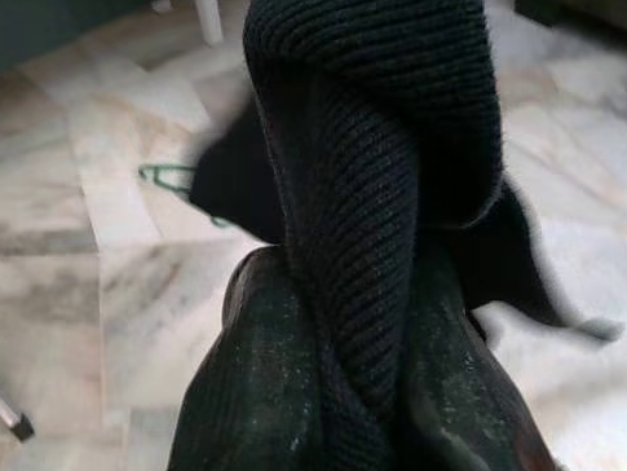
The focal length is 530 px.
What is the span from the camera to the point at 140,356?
0.842m

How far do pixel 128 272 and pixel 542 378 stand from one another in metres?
0.719

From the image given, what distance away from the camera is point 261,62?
66 mm

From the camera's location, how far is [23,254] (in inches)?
37.94

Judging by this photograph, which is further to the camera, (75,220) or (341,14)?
(75,220)

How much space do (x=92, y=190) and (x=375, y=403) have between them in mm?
1104

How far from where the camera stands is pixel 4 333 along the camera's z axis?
2.844 ft

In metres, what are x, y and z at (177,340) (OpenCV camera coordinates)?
(-0.224, 0.174, 0.857)

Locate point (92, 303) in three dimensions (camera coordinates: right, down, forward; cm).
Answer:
(-38.6, 11.9, 89.9)

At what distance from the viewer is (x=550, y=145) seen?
1116 mm

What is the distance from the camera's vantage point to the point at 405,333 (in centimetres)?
6.2

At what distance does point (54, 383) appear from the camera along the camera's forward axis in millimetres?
816

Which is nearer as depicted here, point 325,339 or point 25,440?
point 325,339

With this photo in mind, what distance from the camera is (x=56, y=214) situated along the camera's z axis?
3.349 ft

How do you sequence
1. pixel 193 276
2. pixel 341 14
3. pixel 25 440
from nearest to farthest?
1. pixel 341 14
2. pixel 25 440
3. pixel 193 276

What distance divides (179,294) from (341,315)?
88.8 centimetres

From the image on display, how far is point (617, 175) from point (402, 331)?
1177 millimetres

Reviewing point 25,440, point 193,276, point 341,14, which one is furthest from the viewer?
point 193,276

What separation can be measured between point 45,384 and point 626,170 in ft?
3.780

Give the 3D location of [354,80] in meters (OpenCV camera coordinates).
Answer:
(0.005, -0.017, 0.059)

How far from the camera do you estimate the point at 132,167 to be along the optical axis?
43.07 inches

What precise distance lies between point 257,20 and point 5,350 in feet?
3.140

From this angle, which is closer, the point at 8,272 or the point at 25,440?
the point at 25,440
